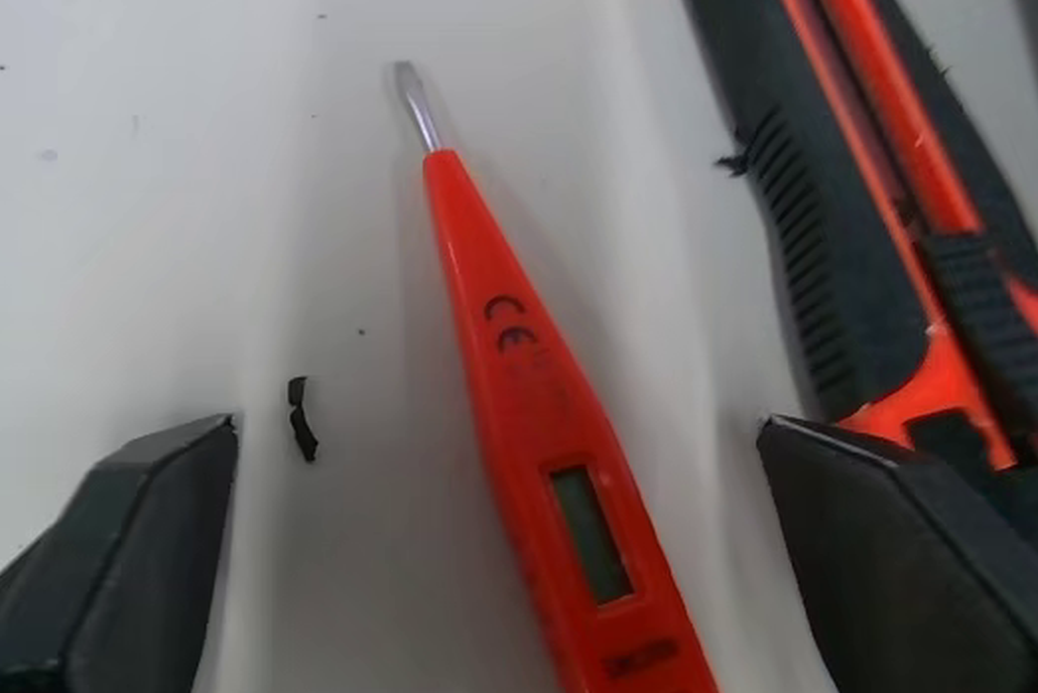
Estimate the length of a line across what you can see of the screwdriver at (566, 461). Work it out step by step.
Actual span ≈ 1.6 cm
Edge pixels: (494, 490), (616, 442)
Span in pixels = sqrt((616 - 494)^2 + (490 - 442)^2) = 131 px
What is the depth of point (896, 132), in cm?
10.9
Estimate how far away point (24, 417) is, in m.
0.097
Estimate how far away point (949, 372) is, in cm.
9.8
